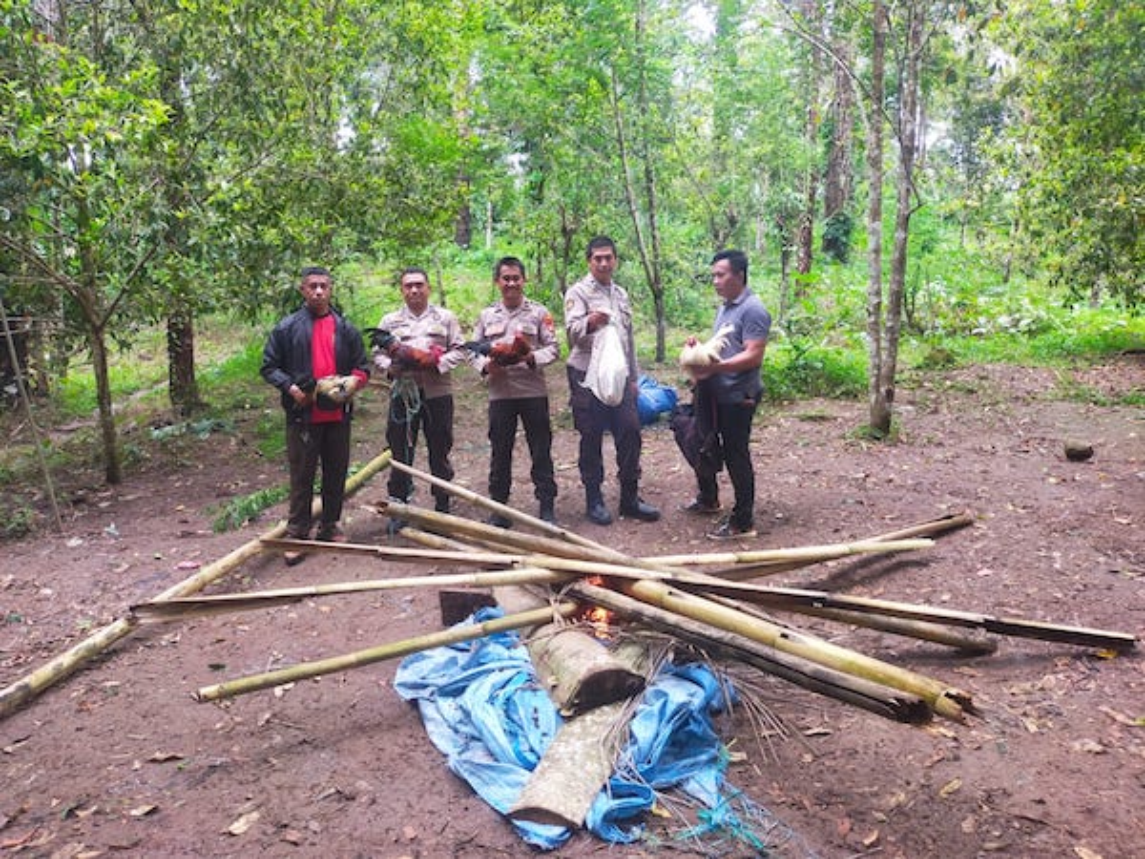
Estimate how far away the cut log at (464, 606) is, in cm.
463.3
